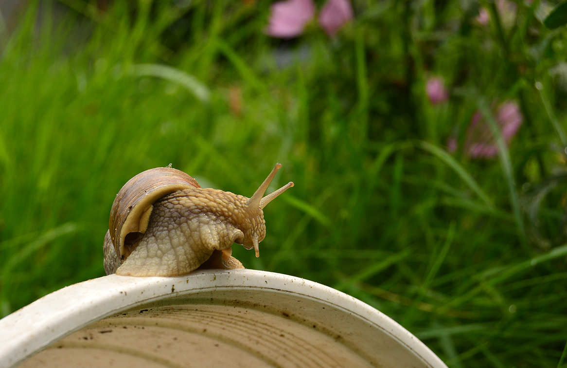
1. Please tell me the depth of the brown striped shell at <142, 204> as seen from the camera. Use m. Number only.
0.259
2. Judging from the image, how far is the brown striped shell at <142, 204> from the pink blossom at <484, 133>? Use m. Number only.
0.279
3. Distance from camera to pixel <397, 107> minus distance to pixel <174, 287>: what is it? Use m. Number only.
0.269
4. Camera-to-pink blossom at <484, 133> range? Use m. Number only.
0.454
